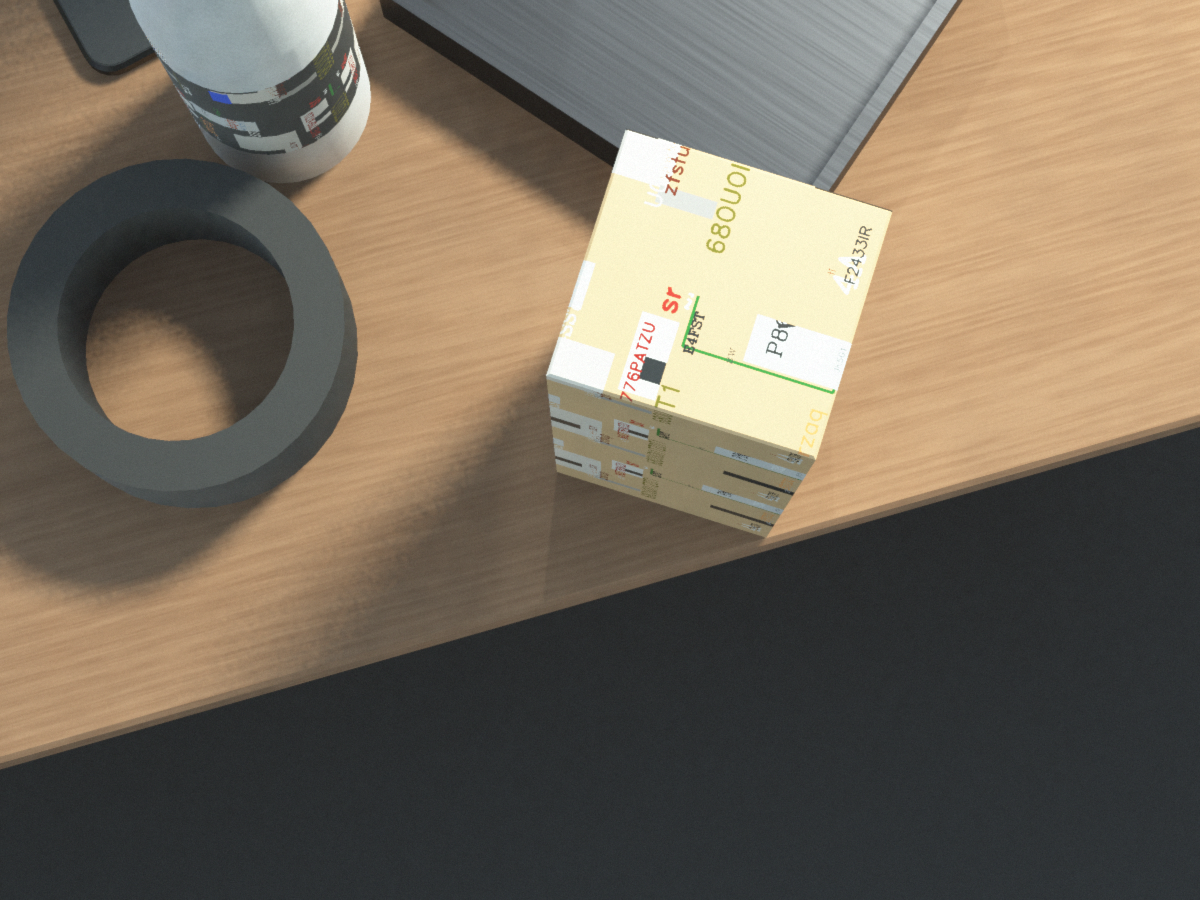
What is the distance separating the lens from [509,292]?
896 mm

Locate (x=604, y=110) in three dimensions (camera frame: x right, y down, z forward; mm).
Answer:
(2, -116, 901)

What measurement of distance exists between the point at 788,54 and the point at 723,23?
0.98 inches

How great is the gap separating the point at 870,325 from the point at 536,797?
2.804 ft

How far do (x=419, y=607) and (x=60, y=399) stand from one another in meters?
0.137

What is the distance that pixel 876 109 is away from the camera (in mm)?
873

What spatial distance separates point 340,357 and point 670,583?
88.8 centimetres

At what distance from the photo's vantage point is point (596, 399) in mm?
702

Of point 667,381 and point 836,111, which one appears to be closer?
point 667,381

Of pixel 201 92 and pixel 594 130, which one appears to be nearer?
pixel 201 92

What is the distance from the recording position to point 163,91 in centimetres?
90.5

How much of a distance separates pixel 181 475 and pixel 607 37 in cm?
21.3

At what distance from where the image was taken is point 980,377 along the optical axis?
0.892m

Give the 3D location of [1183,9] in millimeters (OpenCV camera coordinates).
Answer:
(201, -152, 910)

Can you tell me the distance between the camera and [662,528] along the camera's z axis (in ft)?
2.904

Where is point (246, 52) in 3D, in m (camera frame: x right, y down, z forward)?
(-0.102, -0.114, 0.757)

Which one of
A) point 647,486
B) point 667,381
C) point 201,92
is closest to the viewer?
point 667,381

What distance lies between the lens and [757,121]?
0.901 m

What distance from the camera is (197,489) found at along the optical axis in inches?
33.02

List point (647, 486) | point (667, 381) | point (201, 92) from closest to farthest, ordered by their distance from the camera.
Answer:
1. point (667, 381)
2. point (201, 92)
3. point (647, 486)

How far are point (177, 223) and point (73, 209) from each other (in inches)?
1.47

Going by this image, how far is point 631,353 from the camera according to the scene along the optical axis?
68.9cm
